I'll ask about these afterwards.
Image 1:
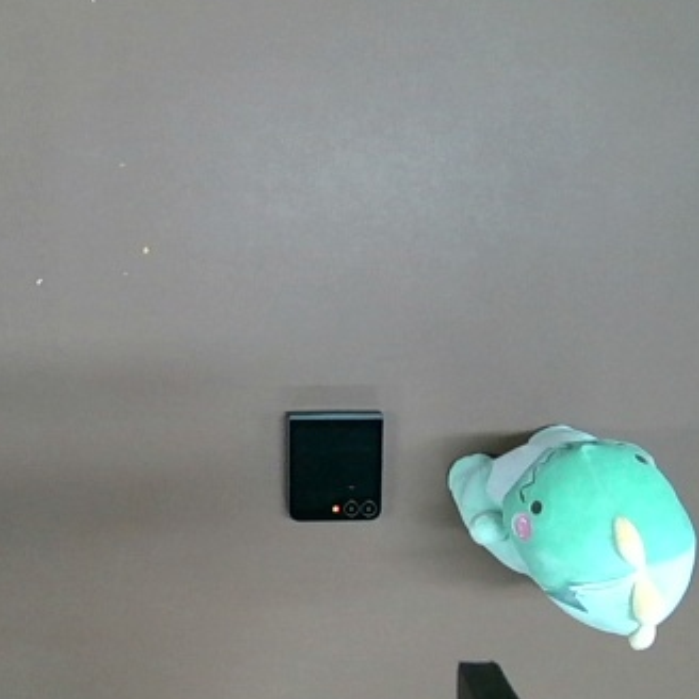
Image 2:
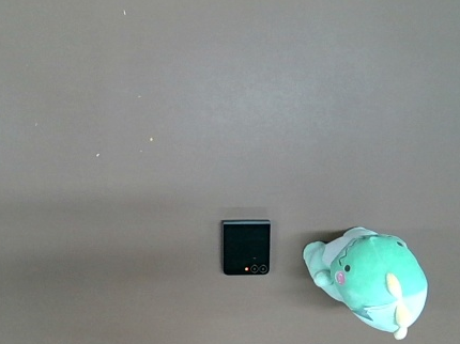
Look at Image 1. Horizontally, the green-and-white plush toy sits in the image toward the right.
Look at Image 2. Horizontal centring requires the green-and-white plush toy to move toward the left.
